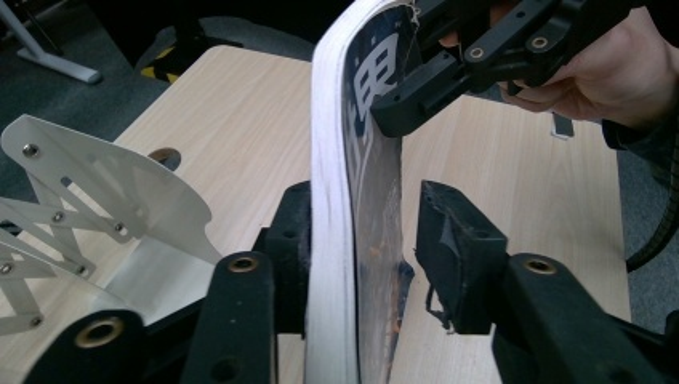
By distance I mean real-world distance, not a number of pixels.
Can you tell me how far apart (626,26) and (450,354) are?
258 millimetres

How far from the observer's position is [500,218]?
370mm

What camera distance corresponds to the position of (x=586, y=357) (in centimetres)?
4.7

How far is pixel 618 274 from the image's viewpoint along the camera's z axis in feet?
1.083

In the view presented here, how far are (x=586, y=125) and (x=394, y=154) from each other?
15.29 inches

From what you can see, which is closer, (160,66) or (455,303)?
(455,303)

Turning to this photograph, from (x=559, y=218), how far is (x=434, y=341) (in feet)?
0.636

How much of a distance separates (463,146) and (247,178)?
0.266m

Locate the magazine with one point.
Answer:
(361, 160)

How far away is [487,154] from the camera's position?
421mm

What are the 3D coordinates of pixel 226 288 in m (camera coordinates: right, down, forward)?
(-0.021, 0.018, 0.064)

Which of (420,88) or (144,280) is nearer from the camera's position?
(420,88)

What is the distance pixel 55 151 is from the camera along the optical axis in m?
0.257

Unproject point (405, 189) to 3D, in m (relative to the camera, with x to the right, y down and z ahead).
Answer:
(0.075, -0.003, 0.396)

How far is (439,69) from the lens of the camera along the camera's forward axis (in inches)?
5.63

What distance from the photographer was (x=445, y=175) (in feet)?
1.330

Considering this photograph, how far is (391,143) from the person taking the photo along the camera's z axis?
179 mm

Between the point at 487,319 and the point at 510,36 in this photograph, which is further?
the point at 510,36
